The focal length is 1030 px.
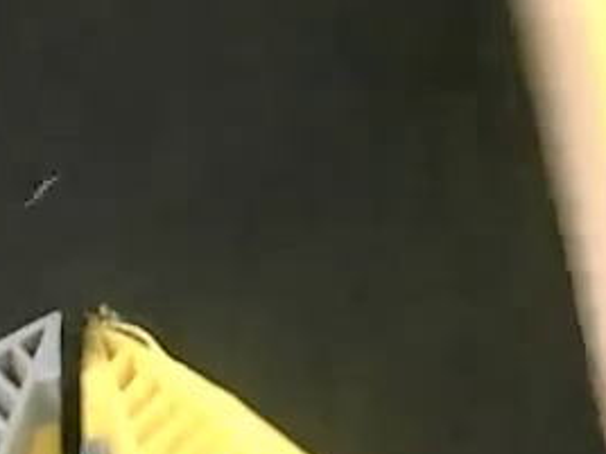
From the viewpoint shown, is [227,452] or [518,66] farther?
[518,66]

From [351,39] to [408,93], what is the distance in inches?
0.67

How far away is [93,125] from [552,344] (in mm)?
112

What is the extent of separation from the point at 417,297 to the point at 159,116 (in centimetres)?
7.0

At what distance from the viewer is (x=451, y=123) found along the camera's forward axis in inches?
9.16

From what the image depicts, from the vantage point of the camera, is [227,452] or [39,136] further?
[39,136]

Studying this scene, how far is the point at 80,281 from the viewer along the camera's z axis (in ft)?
0.742

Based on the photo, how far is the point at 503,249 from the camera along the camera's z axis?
9.33 inches

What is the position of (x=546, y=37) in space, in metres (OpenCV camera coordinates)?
(0.051, -0.041, 0.232)

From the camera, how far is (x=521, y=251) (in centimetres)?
23.8

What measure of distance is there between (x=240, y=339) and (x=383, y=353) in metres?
0.032

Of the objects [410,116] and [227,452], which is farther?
[410,116]

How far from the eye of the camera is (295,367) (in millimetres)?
235

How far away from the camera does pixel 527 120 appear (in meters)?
0.234

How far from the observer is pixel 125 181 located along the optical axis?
0.226 m

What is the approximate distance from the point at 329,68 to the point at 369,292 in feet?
0.165

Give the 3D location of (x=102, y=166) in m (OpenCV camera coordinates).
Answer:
(-0.044, -0.013, 0.225)

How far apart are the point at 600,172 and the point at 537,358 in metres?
0.043

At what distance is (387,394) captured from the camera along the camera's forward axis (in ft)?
0.781

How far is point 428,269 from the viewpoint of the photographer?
236mm

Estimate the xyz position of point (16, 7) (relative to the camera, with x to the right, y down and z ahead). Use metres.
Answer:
(-0.063, -0.049, 0.219)
